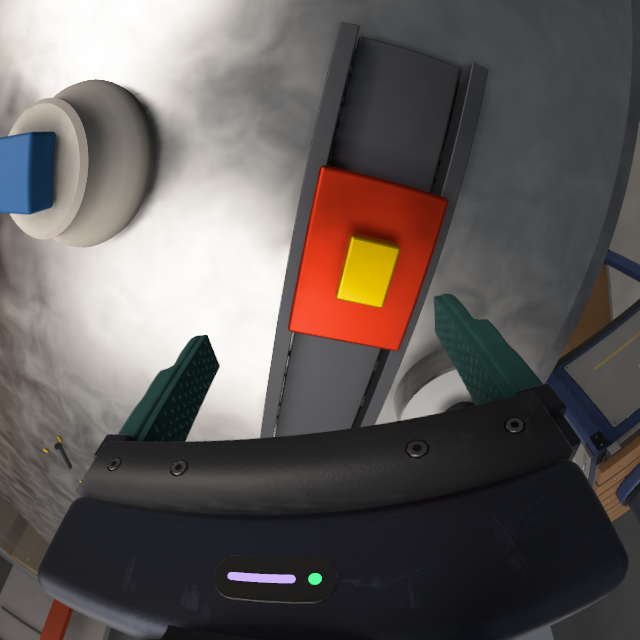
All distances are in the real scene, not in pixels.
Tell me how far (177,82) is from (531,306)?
0.335 meters

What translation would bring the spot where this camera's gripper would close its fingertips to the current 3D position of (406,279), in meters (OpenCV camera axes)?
(0.054, -0.032, 0.043)

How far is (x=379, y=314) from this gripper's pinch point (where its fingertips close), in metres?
0.067

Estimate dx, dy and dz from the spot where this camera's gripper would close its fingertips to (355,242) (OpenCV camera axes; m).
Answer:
(0.020, -0.050, 0.021)

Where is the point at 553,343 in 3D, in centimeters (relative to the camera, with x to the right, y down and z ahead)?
(23.1, 2.3, 25.8)

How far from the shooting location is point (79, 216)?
16.2 cm

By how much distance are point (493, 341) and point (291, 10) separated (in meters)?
0.235

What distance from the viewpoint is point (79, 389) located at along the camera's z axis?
29.6cm

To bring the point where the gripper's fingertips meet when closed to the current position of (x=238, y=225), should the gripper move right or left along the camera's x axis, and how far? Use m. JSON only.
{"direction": "left", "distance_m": 0.058}

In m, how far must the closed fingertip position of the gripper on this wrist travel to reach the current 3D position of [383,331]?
0.074

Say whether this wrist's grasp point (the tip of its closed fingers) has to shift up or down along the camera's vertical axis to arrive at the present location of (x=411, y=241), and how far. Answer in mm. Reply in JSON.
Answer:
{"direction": "up", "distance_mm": 54}

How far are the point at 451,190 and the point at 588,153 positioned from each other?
0.509 ft

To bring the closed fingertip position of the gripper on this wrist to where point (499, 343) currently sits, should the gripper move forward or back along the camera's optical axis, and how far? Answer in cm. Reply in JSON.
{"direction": "back", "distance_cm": 5.4}

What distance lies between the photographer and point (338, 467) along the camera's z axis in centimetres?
5.6

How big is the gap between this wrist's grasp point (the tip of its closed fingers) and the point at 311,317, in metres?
0.057

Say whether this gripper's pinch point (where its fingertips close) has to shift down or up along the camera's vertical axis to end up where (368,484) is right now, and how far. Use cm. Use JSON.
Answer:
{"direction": "down", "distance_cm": 2.2}

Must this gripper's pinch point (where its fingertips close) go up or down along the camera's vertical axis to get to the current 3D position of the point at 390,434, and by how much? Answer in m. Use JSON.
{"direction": "down", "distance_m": 0.016}

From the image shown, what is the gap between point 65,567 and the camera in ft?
0.114

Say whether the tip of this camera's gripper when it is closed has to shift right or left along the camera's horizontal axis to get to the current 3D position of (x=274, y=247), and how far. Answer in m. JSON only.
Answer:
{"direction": "left", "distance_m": 0.033}

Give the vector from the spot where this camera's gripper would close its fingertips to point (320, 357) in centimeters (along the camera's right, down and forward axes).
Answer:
(0.0, 2.3, 9.9)
